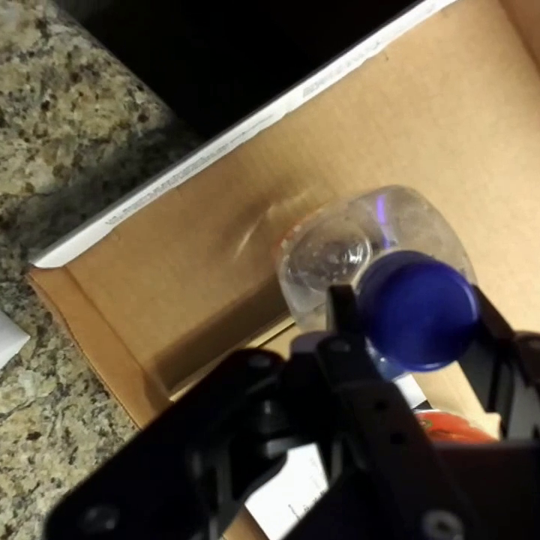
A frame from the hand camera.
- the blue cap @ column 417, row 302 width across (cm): 3.3
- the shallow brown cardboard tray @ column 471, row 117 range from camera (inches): 13.5
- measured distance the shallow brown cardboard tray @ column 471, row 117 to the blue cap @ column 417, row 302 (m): 0.236
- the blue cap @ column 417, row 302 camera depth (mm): 143
